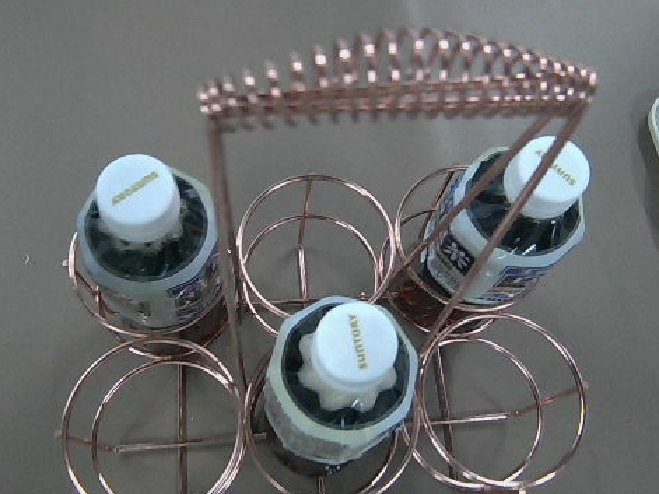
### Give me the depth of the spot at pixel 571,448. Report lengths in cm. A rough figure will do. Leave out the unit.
44

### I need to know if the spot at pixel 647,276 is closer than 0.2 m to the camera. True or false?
false

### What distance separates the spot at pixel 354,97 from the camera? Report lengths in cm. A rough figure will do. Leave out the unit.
16

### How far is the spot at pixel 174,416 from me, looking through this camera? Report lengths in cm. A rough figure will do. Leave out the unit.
43

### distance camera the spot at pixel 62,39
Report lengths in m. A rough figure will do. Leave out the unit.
0.52

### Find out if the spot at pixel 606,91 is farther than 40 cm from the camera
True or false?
true

